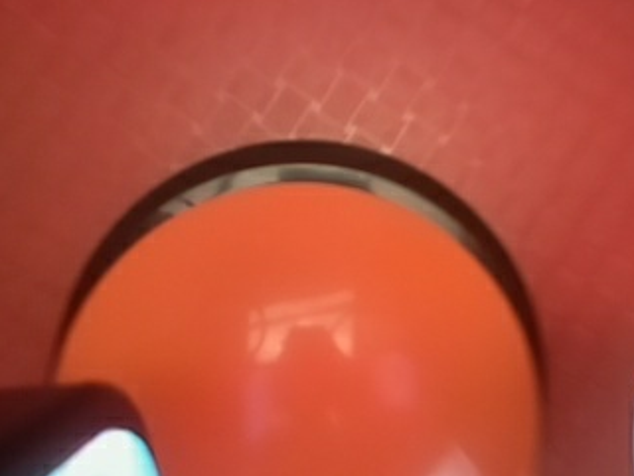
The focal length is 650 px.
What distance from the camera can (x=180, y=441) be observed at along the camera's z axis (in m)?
0.10

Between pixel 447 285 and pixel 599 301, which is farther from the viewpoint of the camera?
pixel 599 301

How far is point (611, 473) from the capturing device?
4.99 inches

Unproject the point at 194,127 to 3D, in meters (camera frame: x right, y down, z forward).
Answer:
(-0.024, -0.021, 0.129)

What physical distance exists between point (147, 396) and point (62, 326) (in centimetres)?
3.9

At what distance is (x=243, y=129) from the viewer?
12.8cm

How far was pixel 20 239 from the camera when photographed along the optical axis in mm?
129

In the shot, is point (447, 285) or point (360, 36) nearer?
point (447, 285)

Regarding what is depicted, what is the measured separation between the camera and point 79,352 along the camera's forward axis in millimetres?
100

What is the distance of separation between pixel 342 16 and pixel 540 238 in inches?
2.34

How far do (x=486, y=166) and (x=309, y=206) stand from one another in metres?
0.05

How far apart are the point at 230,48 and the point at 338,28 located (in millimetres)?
22

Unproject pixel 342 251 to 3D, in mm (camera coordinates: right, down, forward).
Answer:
(4, 2, 96)

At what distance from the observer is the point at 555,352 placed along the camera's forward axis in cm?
12.7

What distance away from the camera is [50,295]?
5.08 inches

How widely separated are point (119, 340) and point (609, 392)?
9.3 centimetres

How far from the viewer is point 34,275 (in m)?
0.13

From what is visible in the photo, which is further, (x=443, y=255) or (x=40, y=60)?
(x=40, y=60)

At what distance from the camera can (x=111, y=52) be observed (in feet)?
0.42

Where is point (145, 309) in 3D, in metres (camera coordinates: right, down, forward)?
(-0.025, 0.010, 0.099)
